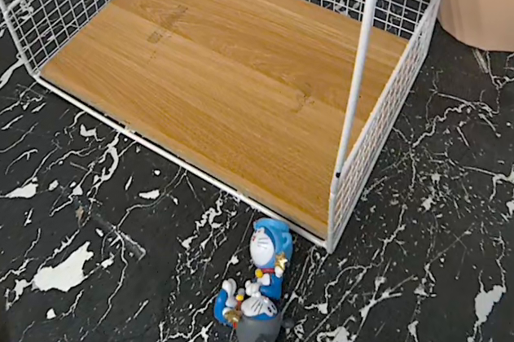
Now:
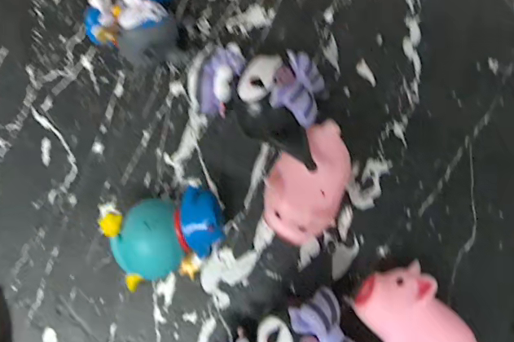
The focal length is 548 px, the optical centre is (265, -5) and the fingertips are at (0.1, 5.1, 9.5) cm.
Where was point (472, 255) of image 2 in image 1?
out of view
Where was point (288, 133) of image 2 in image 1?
out of view
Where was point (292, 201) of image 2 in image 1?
out of view
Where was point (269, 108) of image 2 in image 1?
out of view
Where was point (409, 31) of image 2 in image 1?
out of view
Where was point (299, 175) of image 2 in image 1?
out of view
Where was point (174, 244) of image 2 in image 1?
out of view
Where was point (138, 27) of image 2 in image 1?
[255, 317]
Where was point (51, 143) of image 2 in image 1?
out of view
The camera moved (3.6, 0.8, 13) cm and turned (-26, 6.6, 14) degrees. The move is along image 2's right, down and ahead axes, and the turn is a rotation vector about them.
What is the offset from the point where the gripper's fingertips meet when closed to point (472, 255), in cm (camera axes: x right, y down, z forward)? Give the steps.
In image 1: out of view, so can't triangulate
Depth ≈ 23.5 cm
Right of the camera ≈ 8.9 cm
Down from the camera ≈ 10.4 cm
From the fingertips = (right, down, depth) - fingertips = (8.9, 10.4, 23.5) - (0.1, 5.1, 9.5) = (8.8, 5.3, 14.0) cm
Between the fingers? no
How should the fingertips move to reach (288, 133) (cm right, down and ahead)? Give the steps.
In image 1: out of view, so can't triangulate
Depth ≈ 22.6 cm
Right of the camera ≈ 0.9 cm
Down from the camera ≈ 5.3 cm
From the fingertips = (right, down, depth) - fingertips = (0.9, 5.3, 22.6) - (0.1, 5.1, 9.5) = (0.8, 0.2, 13.1) cm
Between the fingers? no
